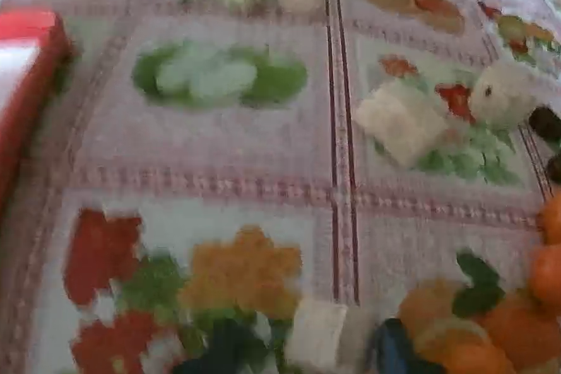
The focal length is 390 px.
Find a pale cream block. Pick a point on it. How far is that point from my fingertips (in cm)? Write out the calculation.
Where the fingertips would meet: at (307, 329), depth ≈ 13.1 cm
Pale cream block: at (324, 346), depth ≈ 10.9 cm
Ahead = object depth − fingertip depth = 10.9 − 13.1 = -2.2 cm
Right of the fingertips ≈ 0.5 cm
Down from the fingertips ≈ -0.1 cm
Distance = √(ahead² + right² + down²) = √((-2.2)² + 0.5² + (-0.1)²) = 2.3 cm
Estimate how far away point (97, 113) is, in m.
0.154
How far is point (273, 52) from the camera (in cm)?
18.9
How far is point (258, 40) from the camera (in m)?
0.191
